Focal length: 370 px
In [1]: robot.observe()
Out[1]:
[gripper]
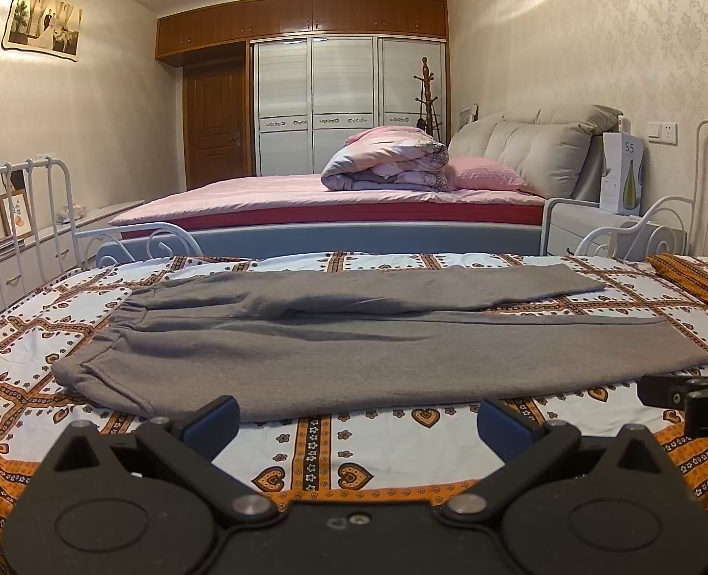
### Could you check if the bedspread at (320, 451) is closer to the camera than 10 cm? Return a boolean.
False

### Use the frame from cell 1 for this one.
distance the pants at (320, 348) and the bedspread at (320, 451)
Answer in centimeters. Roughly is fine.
Roughly 16 cm

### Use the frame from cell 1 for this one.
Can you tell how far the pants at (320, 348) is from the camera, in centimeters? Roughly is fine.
Roughly 41 cm

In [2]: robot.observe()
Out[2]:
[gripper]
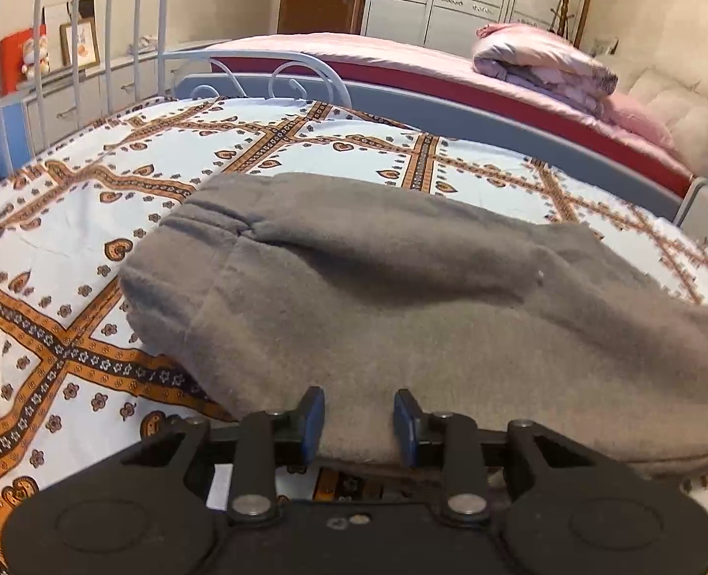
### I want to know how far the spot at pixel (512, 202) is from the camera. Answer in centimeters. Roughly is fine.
Roughly 39 cm

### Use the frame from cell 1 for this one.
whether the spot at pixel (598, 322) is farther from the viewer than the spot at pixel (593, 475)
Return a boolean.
True

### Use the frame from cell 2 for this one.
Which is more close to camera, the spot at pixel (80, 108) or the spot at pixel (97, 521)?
The spot at pixel (97, 521)

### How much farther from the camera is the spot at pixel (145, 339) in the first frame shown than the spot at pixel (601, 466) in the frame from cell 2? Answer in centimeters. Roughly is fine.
34 cm

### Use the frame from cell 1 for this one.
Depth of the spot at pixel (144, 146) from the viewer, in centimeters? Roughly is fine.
Roughly 323 cm

